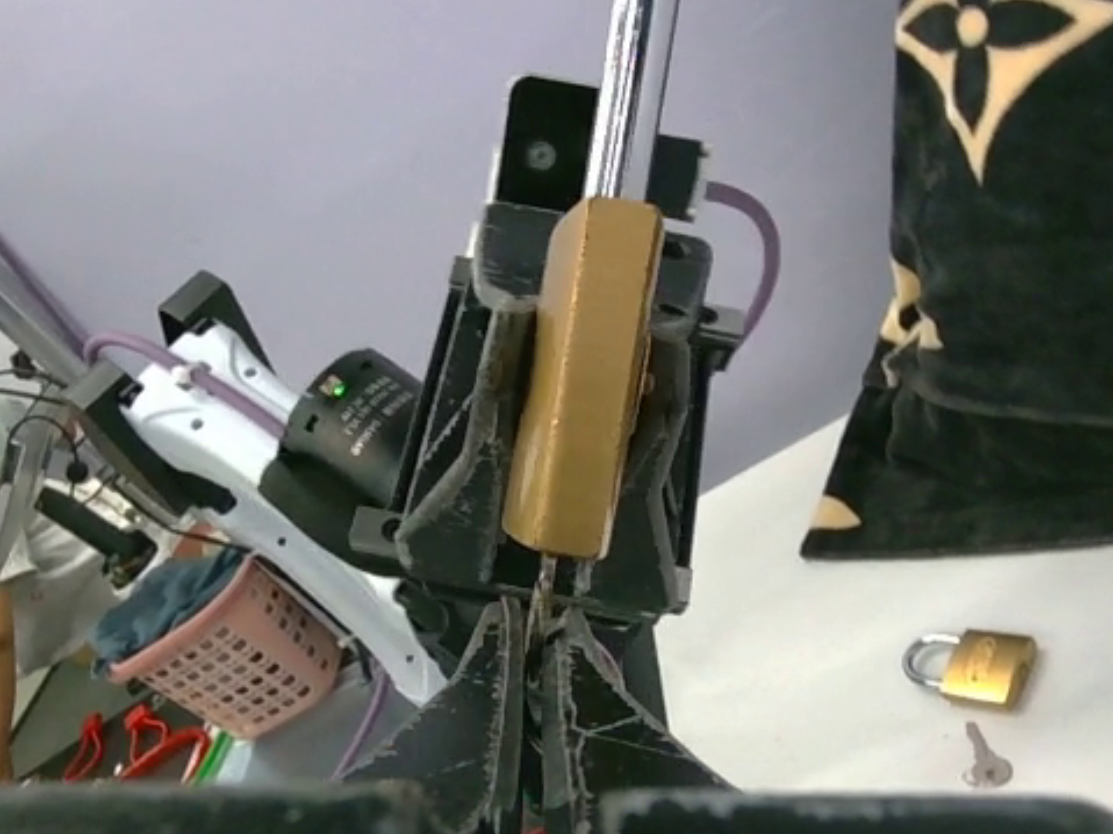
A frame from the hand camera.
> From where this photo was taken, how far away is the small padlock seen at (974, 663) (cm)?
52.5
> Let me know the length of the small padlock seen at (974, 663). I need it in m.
0.076
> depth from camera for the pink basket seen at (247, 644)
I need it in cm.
92.3
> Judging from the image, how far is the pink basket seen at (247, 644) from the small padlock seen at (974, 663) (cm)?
68.4
